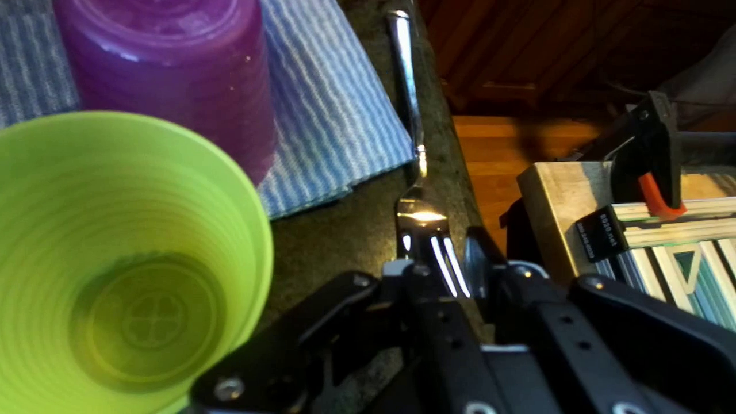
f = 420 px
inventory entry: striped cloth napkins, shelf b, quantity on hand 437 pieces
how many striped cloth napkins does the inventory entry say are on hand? the entry lists 437 pieces on hand.
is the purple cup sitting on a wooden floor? no, it's not
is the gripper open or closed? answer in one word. closed
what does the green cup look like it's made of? it looks like it's made of plastic.
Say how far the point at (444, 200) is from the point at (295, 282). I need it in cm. Looks like 9.4 cm.
